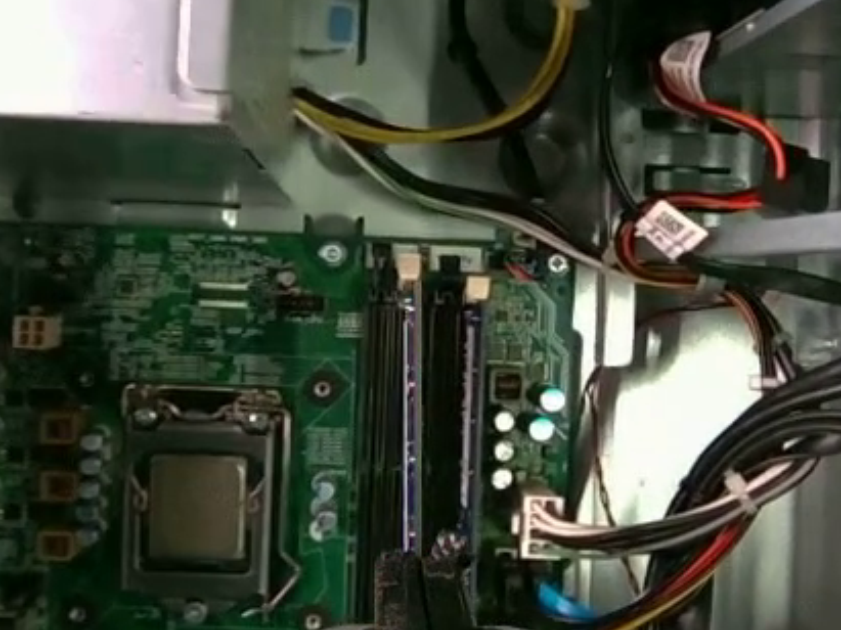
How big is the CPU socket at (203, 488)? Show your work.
Actual size ≈ 6.7 cm
Endpoints: (200, 599), (207, 387)
Apparent size = √((207 - 200)² + (599 - 387)²) = 212 px
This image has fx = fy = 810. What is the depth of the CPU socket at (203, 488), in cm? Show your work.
Distance = focal length × actual size / apparent size = 810 × 6.7 / 212 = 25.6 cm
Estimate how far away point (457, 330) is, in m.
0.25
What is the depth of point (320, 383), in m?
0.26
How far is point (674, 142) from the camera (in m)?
0.27
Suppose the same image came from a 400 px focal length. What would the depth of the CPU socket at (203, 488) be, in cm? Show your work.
Distance = focal length × actual size / apparent size = 400 × 6.7 / 212 = 12.6 cm
